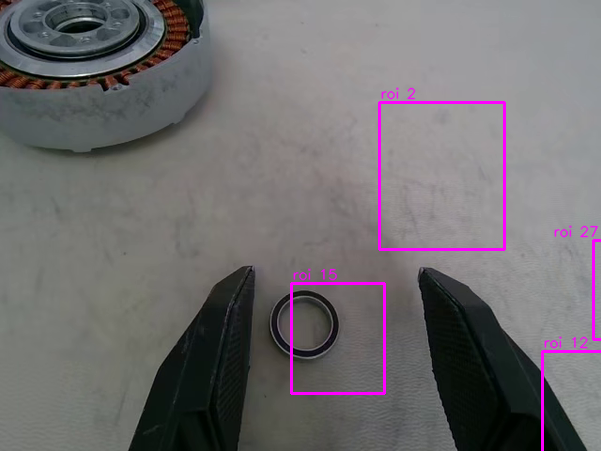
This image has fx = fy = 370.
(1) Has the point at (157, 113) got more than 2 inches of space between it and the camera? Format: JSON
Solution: {"answer": true}
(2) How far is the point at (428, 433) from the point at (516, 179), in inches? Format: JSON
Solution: {"answer_in": 4.0}
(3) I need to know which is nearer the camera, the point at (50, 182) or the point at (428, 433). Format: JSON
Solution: {"answer": "point at (428, 433)"}
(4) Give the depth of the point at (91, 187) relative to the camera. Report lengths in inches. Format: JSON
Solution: {"answer_in": 4.9}
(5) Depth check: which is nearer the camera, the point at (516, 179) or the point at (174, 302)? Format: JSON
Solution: {"answer": "point at (174, 302)"}
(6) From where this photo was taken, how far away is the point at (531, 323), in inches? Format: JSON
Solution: {"answer_in": 4.4}
